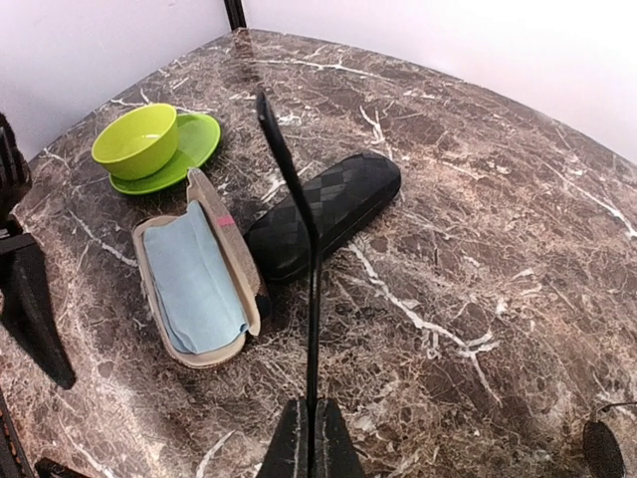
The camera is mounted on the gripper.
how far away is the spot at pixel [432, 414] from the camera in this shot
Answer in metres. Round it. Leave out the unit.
0.20

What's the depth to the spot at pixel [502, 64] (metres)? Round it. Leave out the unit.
0.41

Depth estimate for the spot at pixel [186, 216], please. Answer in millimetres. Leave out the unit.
304

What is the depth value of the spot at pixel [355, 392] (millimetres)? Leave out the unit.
215

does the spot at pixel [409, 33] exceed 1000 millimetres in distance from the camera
No

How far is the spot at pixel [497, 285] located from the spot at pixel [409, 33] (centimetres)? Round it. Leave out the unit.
44

